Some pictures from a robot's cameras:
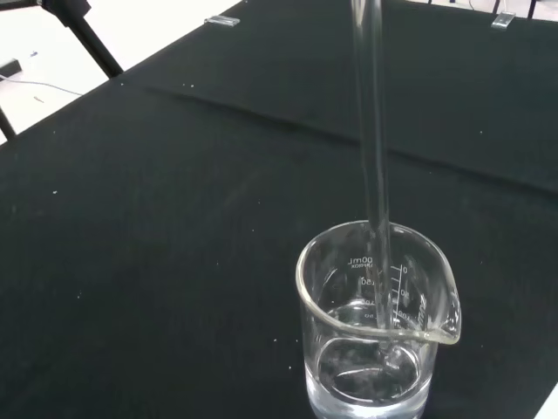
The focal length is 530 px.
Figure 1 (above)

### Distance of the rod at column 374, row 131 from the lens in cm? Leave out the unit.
47.1

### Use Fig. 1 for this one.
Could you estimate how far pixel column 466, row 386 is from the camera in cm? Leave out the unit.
29.3

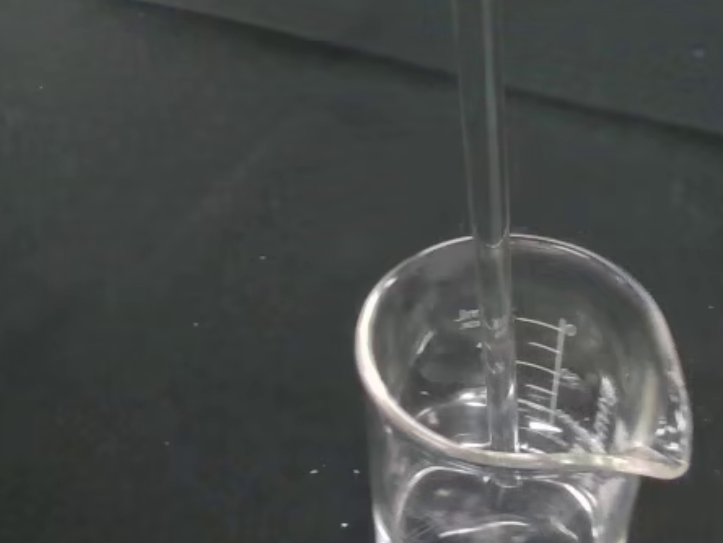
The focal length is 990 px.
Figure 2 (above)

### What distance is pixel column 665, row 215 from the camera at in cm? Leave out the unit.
38.4

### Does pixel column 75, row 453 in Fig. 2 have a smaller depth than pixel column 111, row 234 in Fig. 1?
yes

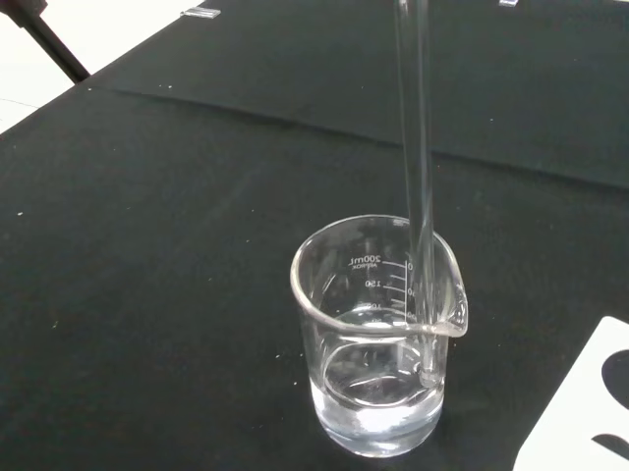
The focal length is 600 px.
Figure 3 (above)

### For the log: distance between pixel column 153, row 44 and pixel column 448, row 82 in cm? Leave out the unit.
31.9

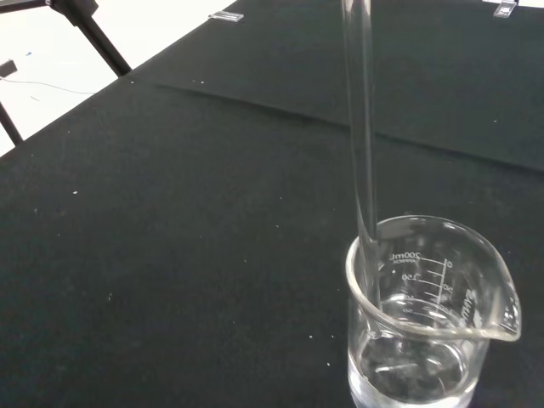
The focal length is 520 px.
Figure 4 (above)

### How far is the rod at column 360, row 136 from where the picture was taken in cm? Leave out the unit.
45.8

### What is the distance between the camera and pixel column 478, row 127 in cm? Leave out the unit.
45.8

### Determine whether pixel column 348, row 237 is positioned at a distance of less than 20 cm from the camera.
no

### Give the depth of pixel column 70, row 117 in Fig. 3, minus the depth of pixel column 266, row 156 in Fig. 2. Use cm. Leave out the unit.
12.0

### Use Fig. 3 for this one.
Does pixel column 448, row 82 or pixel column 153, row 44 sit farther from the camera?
pixel column 153, row 44

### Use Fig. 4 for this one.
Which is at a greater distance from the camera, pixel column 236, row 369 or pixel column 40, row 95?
pixel column 40, row 95

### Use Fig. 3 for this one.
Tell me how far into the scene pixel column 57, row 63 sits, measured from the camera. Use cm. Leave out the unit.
59.9

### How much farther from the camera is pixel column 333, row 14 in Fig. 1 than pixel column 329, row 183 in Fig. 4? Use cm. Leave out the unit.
27.3

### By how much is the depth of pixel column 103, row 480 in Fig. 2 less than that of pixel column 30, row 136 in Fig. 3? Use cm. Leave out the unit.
21.2

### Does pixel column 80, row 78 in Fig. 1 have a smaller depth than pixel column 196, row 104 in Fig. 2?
no

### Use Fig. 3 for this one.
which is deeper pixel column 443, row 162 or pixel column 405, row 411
pixel column 443, row 162

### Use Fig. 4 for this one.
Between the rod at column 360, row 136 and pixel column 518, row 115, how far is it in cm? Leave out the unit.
14.3

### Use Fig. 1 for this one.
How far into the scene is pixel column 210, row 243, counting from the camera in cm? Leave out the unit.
38.9

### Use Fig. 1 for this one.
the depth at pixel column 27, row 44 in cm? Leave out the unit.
248.1

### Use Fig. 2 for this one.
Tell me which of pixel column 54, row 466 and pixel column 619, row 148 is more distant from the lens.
pixel column 619, row 148

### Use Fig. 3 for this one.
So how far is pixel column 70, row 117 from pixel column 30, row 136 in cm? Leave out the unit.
3.8

